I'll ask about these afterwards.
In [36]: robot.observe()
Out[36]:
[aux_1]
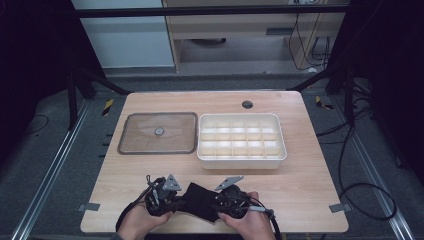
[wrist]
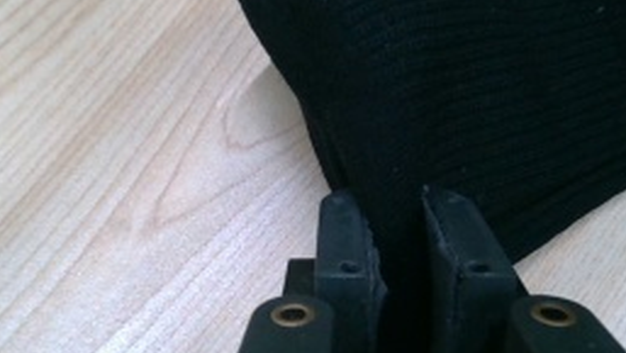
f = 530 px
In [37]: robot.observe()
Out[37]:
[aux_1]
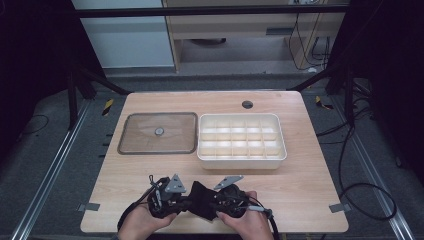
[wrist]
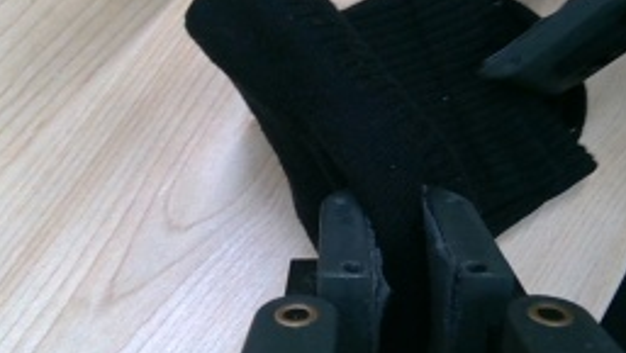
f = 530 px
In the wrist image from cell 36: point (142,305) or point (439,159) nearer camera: Point (439,159).
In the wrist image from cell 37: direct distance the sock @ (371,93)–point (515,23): 9 cm.
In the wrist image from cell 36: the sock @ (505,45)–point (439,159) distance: 3 cm.
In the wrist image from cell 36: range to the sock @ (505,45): 12 cm.
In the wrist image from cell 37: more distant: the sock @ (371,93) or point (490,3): Point (490,3).
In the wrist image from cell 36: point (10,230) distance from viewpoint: 14 cm.
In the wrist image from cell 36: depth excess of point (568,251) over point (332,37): 4 cm.
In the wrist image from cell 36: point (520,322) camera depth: 7 cm.
